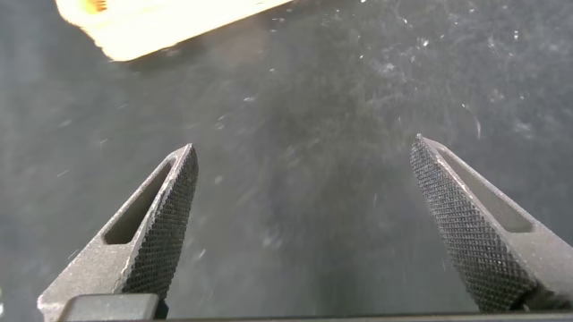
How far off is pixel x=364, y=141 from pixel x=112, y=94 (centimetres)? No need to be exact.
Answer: 29cm.
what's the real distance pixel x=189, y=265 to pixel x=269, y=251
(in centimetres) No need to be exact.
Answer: 8cm.
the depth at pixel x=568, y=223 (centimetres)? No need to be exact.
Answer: 29cm.
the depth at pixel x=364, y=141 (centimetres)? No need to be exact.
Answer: 31cm.
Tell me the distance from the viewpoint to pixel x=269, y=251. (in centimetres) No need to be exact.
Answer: 29cm.
